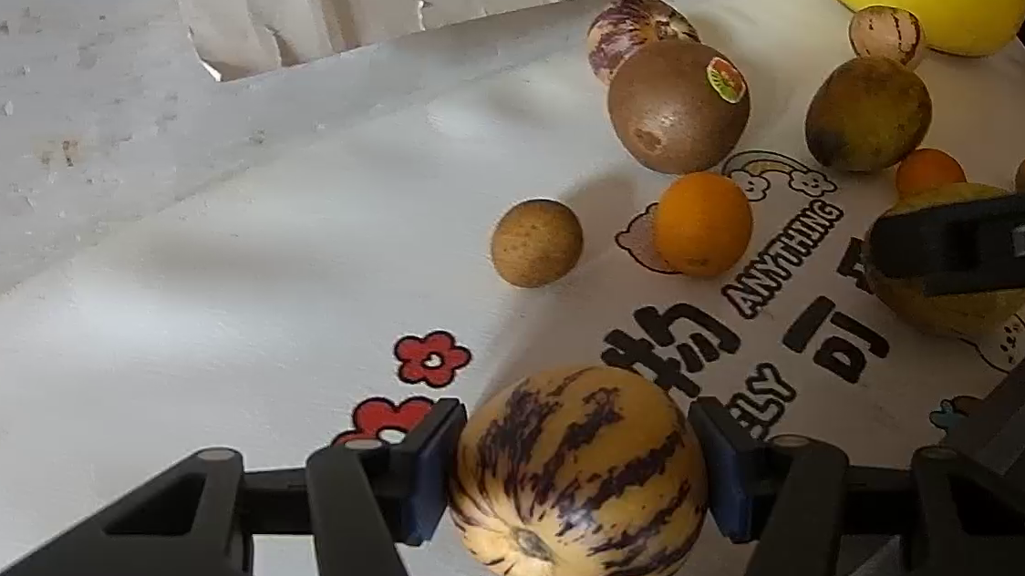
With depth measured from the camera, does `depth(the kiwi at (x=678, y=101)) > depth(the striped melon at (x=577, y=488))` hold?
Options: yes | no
yes
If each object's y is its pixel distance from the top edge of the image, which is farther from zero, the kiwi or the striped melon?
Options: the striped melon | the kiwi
the striped melon
